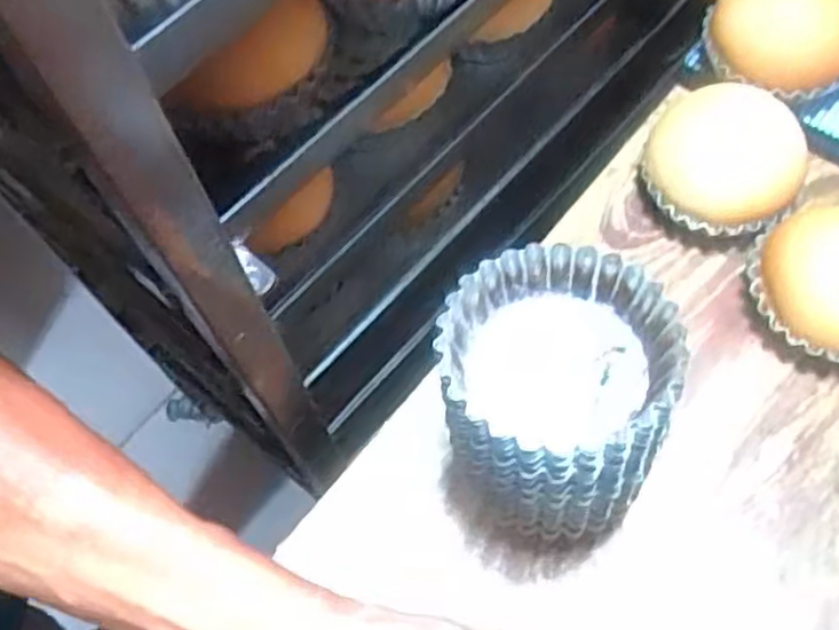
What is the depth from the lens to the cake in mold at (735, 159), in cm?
51.3
